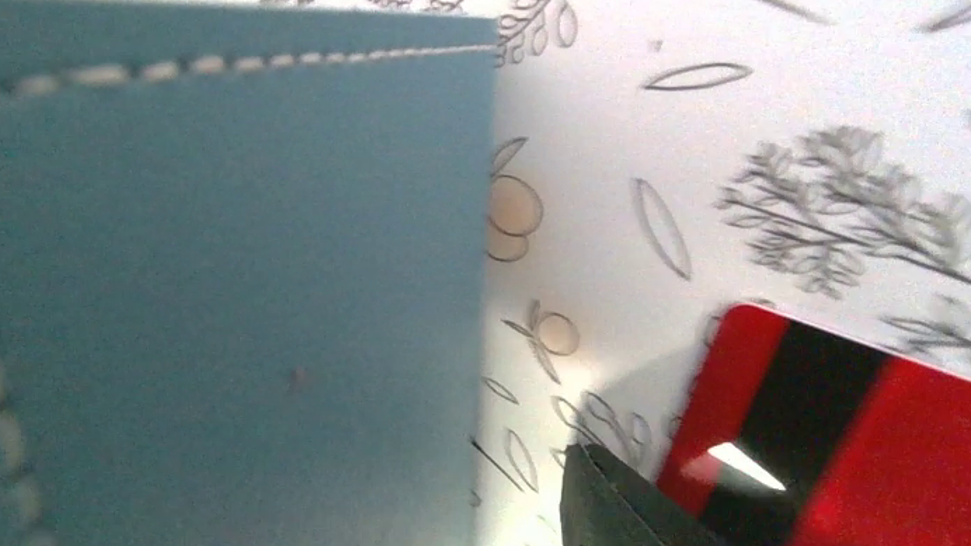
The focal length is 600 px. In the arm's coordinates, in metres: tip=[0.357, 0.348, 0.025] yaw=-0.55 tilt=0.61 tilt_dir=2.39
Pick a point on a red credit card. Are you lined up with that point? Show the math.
Red credit card: at (858, 455)
Where the gripper would land if lowered vertically: (428, 477)
Gap right in the picture ≈ 0.053 m
Gap up in the picture ≈ 0.016 m
Picture right, in the arm's axes = (cos(yaw), sin(yaw)) = (cos(-0.55), sin(-0.55)) = (0.853, -0.523)
Picture up, in the arm's axes = (-sin(yaw), cos(yaw)) = (0.523, 0.853)
Move = gap right · picture right + gap up · picture up = 0.053 · (0.853, -0.523) + 0.016 · (0.523, 0.853) = (0.054, -0.014) m
New position = tip + move = (0.357, 0.348) + (0.054, -0.014) = (0.411, 0.334) m
Distance to move = √(0.054² + (-0.014)²) = 0.056 m
Lined up (within 0.02 m)? 0.056 ≥ 0.02, so no
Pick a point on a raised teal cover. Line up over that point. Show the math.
Raised teal cover: at (170, 301)
Where the gripper would land if lowered vertically: (428, 477)
Gap right in the picture ≈ 0.009 m, ignoring height (the point only appears left of the landing spot because of the viewpoint)
Gap up in the picture ≈ 0.047 m
Picture right, in the arm's axes = (cos(yaw), sin(yaw)) = (cos(-0.55), sin(-0.55)) = (0.853, -0.523)
Picture up, in the arm's axes = (-sin(yaw), cos(yaw)) = (0.523, 0.853)
Move = gap right · picture right + gap up · picture up = 0.009 · (0.853, -0.523) + 0.047 · (0.523, 0.853) = (0.032, 0.035) m
New position = tip + move = (0.357, 0.348) + (0.032, 0.035) = (0.389, 0.383) m
Distance to move = √(0.032² + 0.035²) = 0.047 m
Already lined up (within 0.02 m)? 0.047 ≥ 0.02, so no
